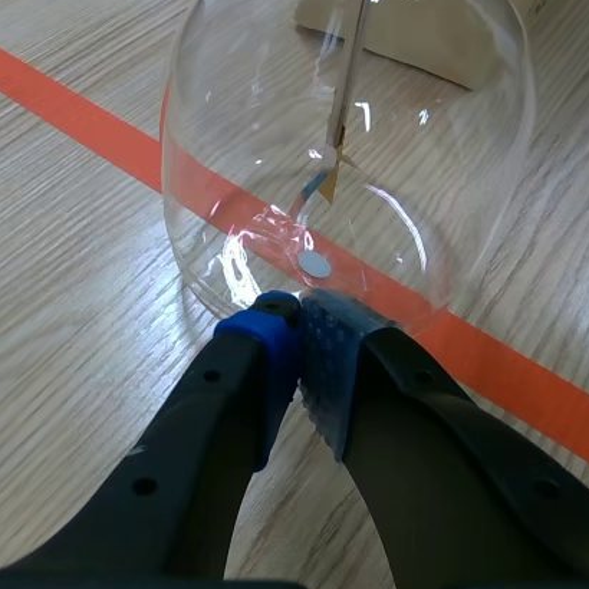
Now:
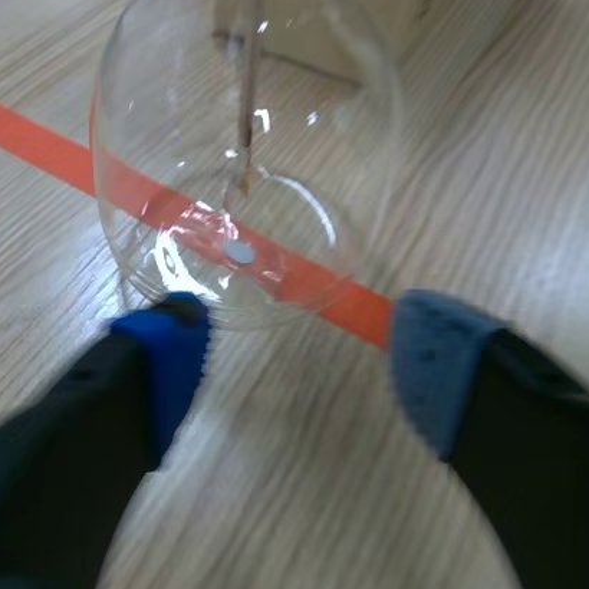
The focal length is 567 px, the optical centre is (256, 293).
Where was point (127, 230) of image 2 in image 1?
[192, 232]
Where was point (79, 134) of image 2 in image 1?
[149, 124]
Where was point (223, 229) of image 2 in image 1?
[298, 237]
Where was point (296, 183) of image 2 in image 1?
[383, 191]
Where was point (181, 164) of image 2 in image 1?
[257, 162]
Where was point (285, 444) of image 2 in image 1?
[354, 495]
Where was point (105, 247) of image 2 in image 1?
[167, 249]
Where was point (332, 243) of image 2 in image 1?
[420, 263]
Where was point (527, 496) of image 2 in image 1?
on the gripper
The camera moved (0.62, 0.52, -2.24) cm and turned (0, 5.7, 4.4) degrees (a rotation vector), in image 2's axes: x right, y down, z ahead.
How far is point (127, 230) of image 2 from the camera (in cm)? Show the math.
In image 1: (192, 232)
Lens distortion: small
Without the rotation = (192, 232) rotated by (0, -5.7, -4.4) degrees = (129, 238)
Disparity in y = 238 − 230 = 8 px, too small to triangulate
Depth ≈ 21.3 cm
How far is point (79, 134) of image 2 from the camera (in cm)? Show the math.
In image 1: (149, 124)
Lens distortion: small
Without the rotation = (149, 124) rotated by (0, -5.7, -4.4) degrees = (76, 131)
Disparity in x = 76 − 79 = -3 px, too small to triangulate
Depth ≈ 24.2 cm
